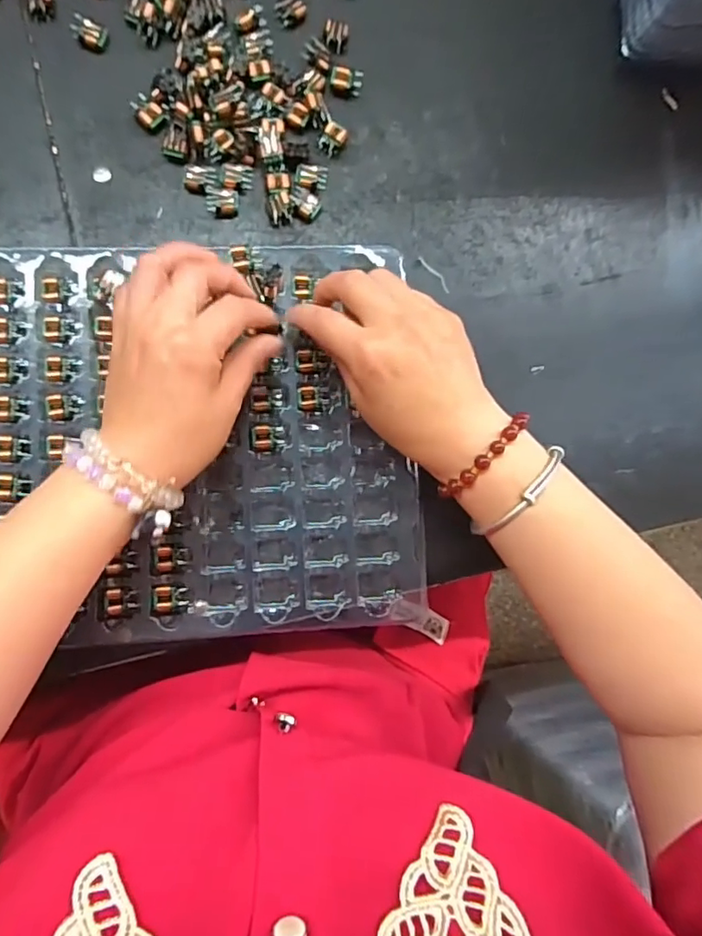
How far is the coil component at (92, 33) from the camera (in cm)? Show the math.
Opposite edges: (70, 25), (108, 44)
True size: about 2.7 cm
Size in the image = sqrt((108 - 70)^2 + (44 - 25)^2) = 42 px
Focal length: about 540 px
Depth = focal length * true size / size in the image = 540 * 2.7 / 42 = 34.7 cm
